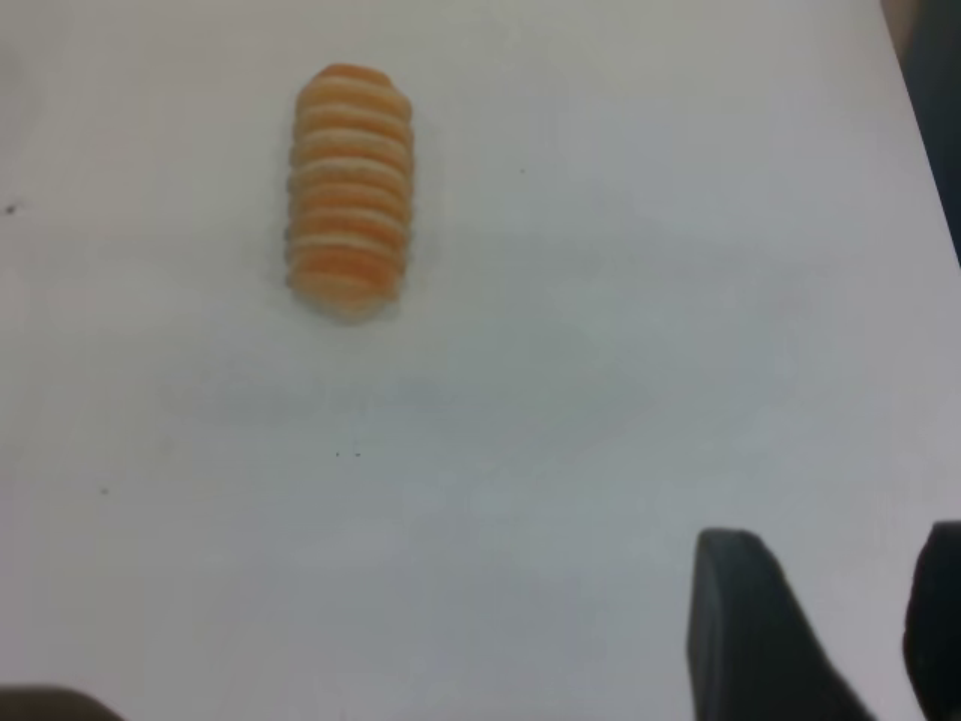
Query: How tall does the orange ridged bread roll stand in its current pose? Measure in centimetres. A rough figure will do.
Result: 4
